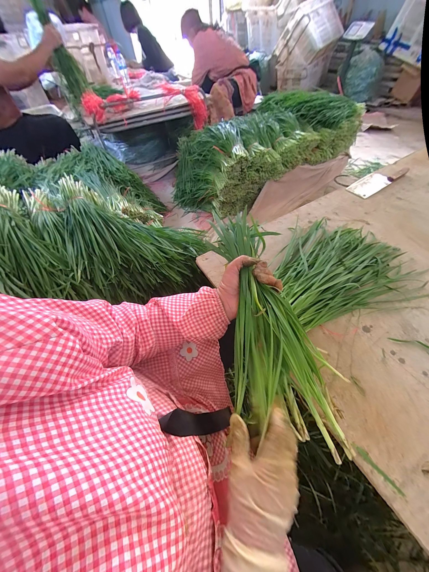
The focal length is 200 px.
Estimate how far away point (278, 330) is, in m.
0.30
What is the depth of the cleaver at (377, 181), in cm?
80.0
